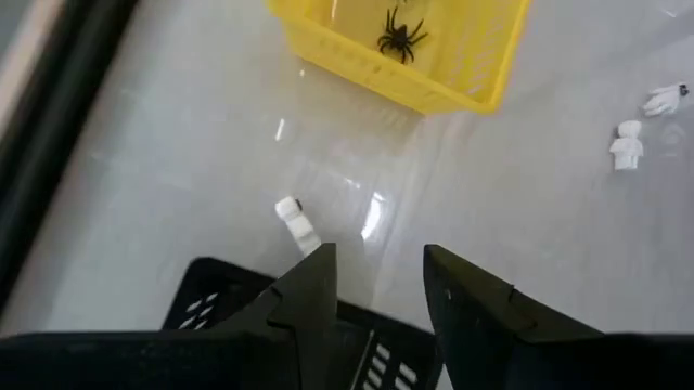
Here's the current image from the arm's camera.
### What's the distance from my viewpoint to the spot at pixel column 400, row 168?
21.0 centimeters

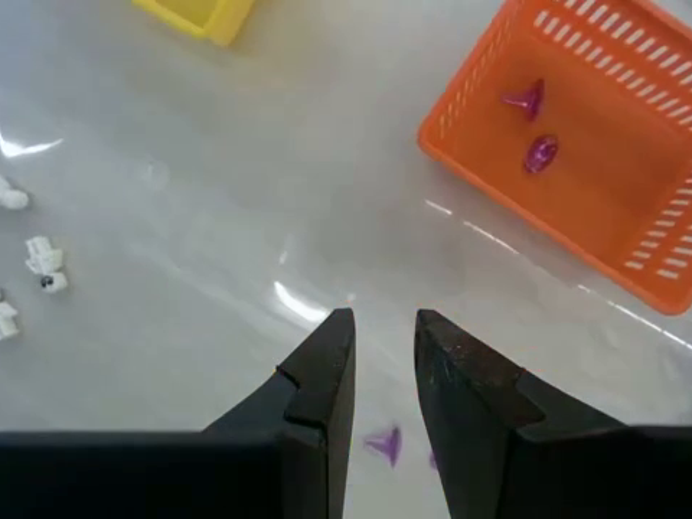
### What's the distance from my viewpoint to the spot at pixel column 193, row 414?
29.4 centimeters

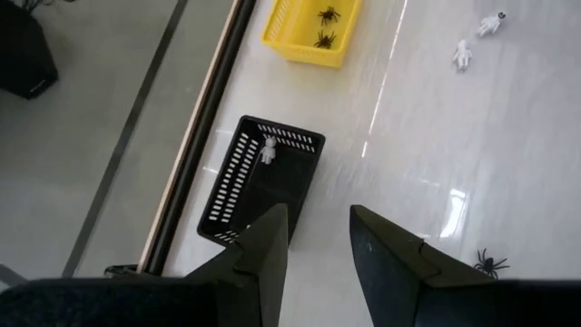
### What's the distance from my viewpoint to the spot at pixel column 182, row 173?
42.3 centimeters

